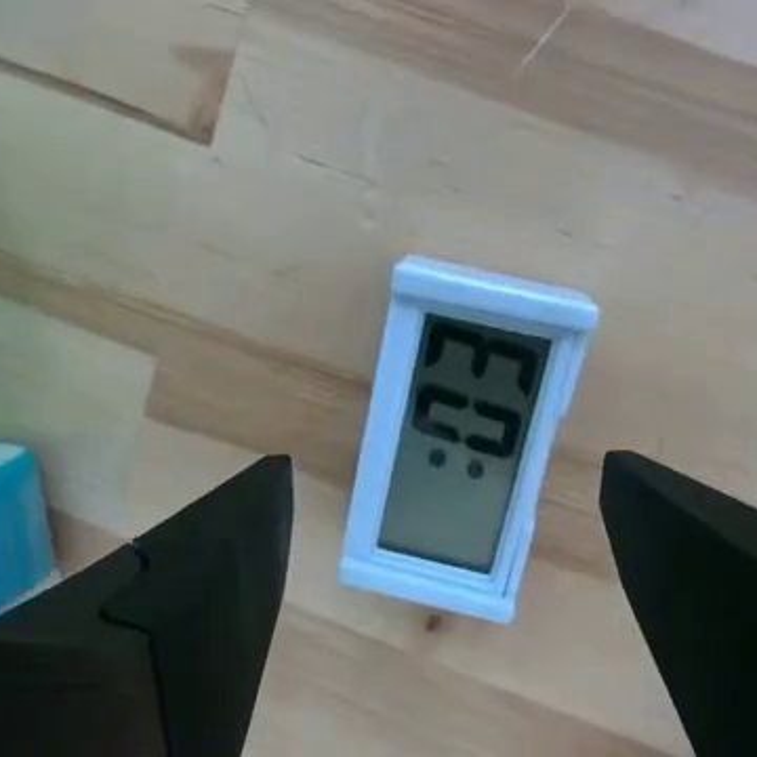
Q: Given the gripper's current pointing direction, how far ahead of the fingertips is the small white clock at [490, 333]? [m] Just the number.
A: 0.017
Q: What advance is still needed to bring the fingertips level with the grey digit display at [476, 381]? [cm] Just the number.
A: 1.6
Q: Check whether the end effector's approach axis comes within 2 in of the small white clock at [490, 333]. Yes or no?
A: yes
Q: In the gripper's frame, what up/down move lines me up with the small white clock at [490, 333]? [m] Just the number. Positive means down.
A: -0.021
